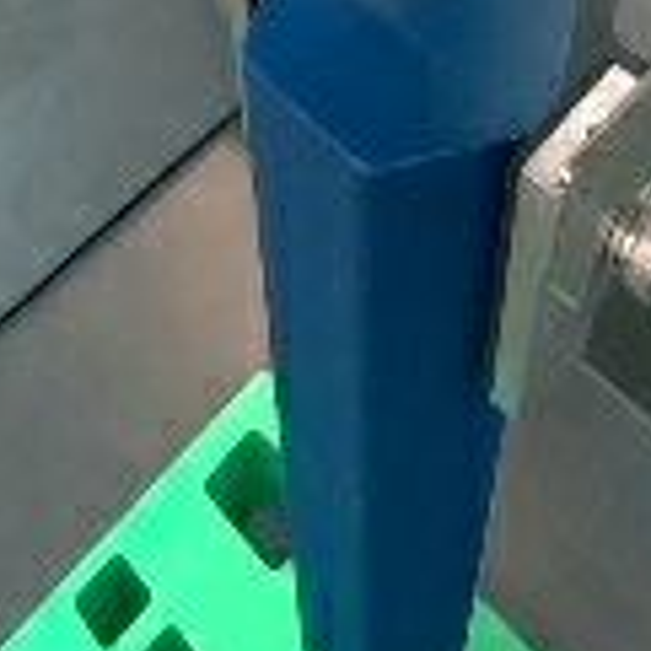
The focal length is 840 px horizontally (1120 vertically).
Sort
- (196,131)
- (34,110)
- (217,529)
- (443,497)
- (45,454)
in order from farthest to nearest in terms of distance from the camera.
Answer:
(196,131) → (34,110) → (45,454) → (217,529) → (443,497)

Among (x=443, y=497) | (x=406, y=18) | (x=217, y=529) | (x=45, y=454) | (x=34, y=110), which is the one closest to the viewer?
(x=406, y=18)

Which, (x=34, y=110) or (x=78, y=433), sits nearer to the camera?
(x=78, y=433)

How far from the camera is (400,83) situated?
11.8 cm

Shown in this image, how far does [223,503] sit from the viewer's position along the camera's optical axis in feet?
1.352

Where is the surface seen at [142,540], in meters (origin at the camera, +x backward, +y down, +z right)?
(-0.381, 0.074, -0.083)

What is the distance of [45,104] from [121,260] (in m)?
0.085

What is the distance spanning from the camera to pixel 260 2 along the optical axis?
5.10 inches

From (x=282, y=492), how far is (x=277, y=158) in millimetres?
314

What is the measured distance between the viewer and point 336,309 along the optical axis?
5.06 inches

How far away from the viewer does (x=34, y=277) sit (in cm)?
52.8

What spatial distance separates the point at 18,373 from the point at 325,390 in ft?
1.311

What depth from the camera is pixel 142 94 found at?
1.846 feet

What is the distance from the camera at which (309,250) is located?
0.128 m

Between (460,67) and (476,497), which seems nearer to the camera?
(460,67)

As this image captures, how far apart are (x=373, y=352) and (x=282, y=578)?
0.824 ft

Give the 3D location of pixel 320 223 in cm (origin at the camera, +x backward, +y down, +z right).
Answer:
(-12.2, -1.1, -0.1)

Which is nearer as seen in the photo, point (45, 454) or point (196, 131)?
point (45, 454)

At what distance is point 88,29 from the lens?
54.8 centimetres

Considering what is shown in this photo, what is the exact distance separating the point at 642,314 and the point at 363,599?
294 mm

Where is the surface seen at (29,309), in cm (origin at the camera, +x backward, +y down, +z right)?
(-52.4, -0.7, -18.1)

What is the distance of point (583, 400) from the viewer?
17.95 inches

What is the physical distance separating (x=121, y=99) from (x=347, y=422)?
17.82 inches
